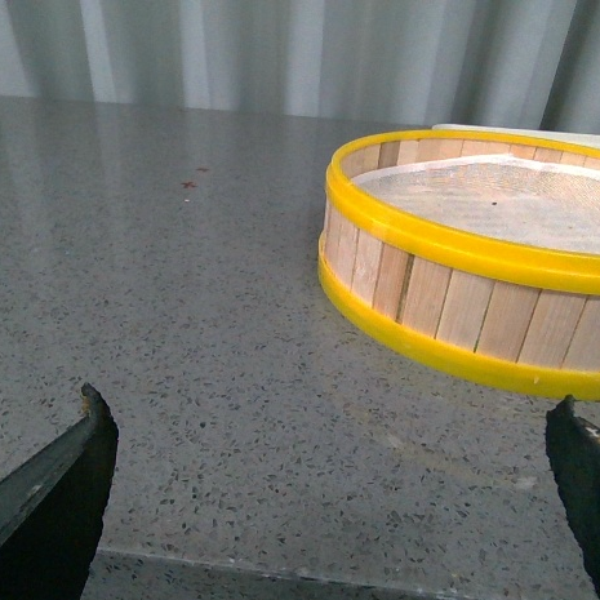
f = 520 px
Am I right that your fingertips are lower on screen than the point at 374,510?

no

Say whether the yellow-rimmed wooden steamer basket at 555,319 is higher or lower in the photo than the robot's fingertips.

higher

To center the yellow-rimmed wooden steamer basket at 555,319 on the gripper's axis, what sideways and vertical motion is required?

right 4.0 in, then down 1.4 in

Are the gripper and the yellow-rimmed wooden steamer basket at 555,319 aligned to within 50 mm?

no

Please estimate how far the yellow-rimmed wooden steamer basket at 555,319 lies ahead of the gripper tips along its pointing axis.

~4.0 in

